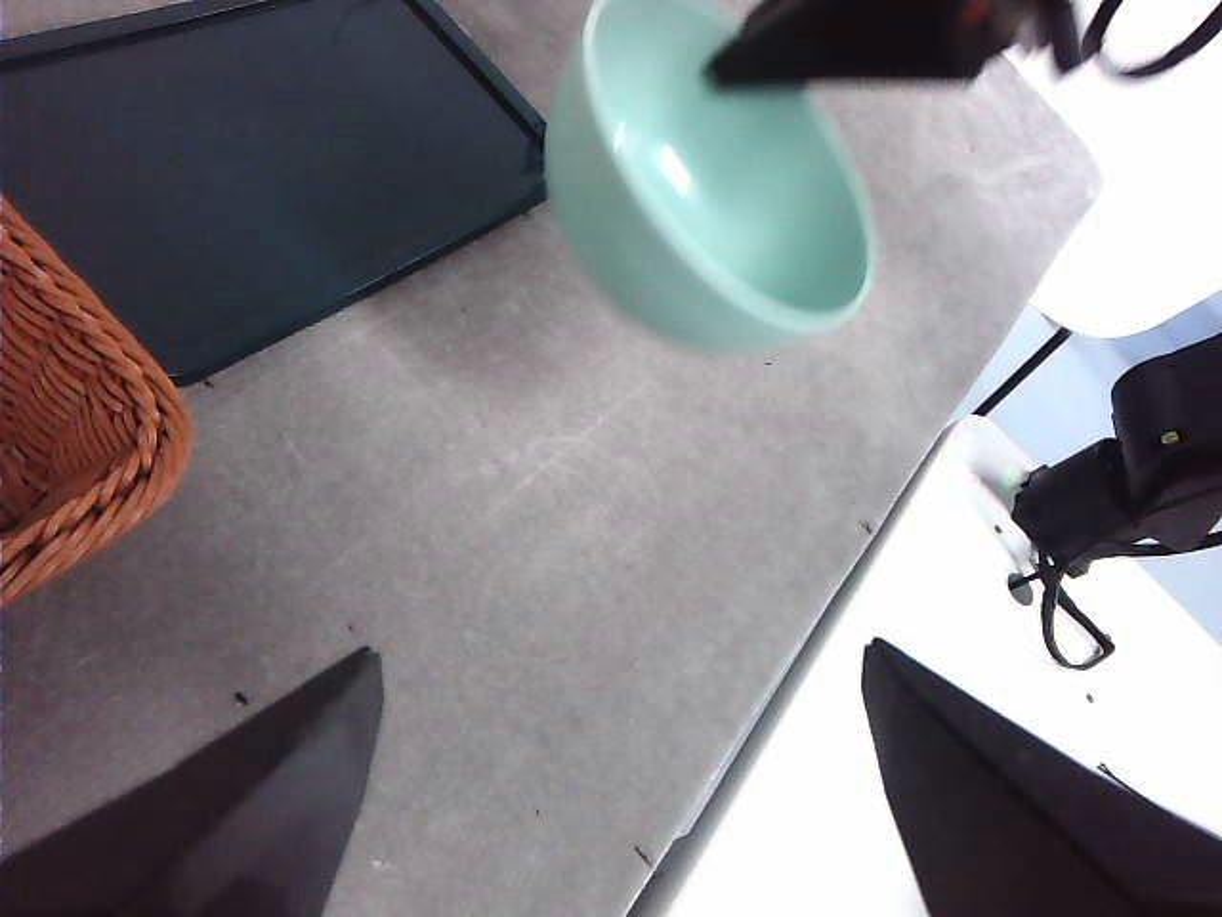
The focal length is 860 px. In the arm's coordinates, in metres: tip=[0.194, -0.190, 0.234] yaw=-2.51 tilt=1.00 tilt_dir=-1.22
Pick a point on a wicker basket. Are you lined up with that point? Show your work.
Wicker basket: at (96, 428)
Where the gripper would land, going straight down: (368, 880)
Gap right in the picture ≈ -0.110 m
Gap up in the picture ≈ 0.111 m
Picture right, in the arm's axes = (cos(yaw), sin(yaw)) = (cos(-2.51), sin(-2.51)) = (-0.807, -0.590)
Picture up, in the arm's axes = (-sin(yaw), cos(yaw)) = (0.590, -0.807)
Move = gap right × picture right + gap up × picture up = -0.110 × (-0.807, -0.590) + 0.111 × (0.590, -0.807) = (0.154, -0.025) m
Goal = tip + move = (0.194, -0.190) + (0.154, -0.025) = (0.348, -0.215) m
Length of the move = √(0.154² + (-0.025)²) = 0.156 m
Lined up (within 0.02 m)? 0.156 ≥ 0.02, so no
